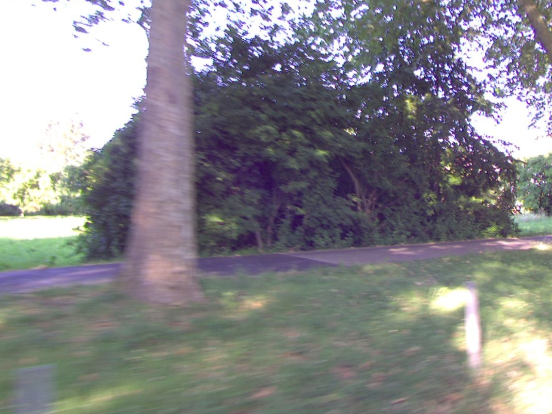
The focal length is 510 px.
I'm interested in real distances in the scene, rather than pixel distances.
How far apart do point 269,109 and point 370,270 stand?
595cm

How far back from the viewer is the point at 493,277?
837 cm

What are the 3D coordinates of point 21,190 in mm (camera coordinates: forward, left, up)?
(61431, 29273, 1809)

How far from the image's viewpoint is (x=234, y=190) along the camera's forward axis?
47.5 ft

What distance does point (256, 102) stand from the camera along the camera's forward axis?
13.5 m

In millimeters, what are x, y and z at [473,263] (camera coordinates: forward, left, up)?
(10253, -4044, -1107)

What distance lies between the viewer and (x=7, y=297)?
6.05m

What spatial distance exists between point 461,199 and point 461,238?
4.50 m

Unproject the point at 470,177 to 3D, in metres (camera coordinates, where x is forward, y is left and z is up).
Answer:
(22.35, -8.71, 1.28)

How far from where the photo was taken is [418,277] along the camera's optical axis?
8307mm

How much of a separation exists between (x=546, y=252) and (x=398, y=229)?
4285 mm

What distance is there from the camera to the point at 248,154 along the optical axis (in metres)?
13.3

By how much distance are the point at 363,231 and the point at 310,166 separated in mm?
3829

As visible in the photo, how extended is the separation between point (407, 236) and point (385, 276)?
7.88 metres

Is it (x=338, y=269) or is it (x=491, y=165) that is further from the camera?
(x=491, y=165)

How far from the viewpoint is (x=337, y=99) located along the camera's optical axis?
1528 cm

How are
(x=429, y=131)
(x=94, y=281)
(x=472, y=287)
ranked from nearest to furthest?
(x=94, y=281), (x=472, y=287), (x=429, y=131)

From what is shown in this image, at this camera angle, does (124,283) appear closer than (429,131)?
Yes

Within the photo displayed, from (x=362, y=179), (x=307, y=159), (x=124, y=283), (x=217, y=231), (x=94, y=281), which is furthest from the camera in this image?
(x=362, y=179)

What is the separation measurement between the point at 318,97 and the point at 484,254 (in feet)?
19.4

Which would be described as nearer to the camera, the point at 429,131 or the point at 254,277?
the point at 254,277

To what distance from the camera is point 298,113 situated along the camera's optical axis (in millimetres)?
13534

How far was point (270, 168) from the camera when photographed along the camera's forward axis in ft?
49.3
